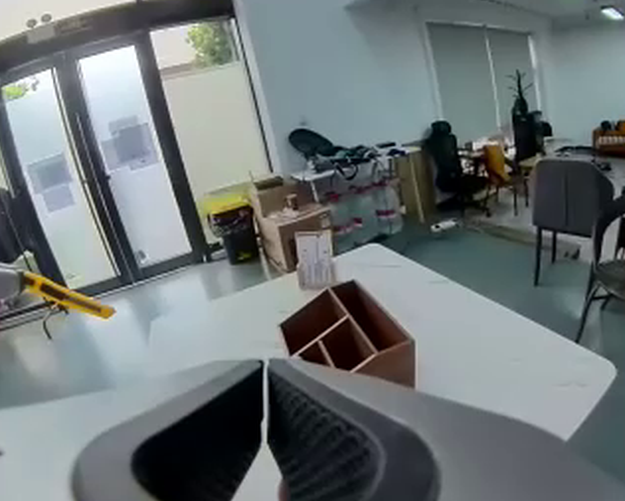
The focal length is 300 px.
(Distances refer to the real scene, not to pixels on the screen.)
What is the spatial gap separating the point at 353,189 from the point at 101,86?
2.63m

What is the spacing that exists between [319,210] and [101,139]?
7.228 ft

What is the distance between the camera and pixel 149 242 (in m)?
2.84

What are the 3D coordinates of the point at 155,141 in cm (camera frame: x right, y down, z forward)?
(-153.6, -105.9, 257.2)

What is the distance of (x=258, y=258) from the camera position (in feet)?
9.88

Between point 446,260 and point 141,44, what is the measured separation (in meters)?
3.38

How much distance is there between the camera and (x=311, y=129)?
2.93 m

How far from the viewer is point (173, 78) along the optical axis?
2461mm

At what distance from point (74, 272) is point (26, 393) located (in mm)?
1442

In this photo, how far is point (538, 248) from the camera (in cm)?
160.6

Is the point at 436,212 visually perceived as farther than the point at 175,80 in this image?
Yes

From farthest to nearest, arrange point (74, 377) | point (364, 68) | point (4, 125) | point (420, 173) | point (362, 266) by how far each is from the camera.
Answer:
point (420, 173), point (364, 68), point (4, 125), point (74, 377), point (362, 266)

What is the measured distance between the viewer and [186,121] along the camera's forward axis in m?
2.65

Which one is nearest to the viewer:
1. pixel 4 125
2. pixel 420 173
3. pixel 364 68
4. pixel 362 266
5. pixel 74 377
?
pixel 362 266

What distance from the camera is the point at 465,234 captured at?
2.74m

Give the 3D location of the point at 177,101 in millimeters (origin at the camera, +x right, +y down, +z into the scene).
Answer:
(-1321, -1459, 2547)

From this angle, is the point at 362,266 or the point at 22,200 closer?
the point at 362,266

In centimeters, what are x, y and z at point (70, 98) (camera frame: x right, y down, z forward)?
(-227.8, -141.7, 207.4)

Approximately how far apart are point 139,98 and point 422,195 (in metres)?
3.37

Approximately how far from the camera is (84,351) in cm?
191.7

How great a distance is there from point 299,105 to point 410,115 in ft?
4.83

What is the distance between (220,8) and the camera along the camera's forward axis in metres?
2.36

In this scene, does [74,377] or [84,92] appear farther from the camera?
[84,92]
